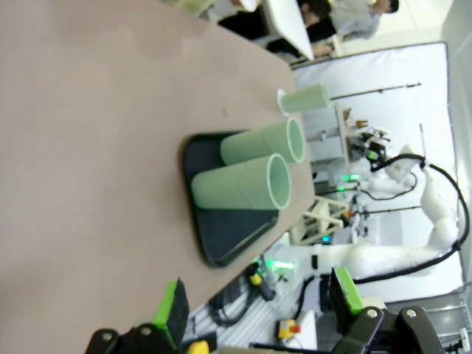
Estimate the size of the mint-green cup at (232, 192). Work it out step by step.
Physical size: about 16.9 cm
Edge pixels: (195, 202), (290, 178)
Apparent size = sqrt((290 - 195)^2 + (202 - 178)^2) = 98 px
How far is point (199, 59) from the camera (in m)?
0.54
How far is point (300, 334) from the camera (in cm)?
108.3
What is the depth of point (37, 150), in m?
0.25
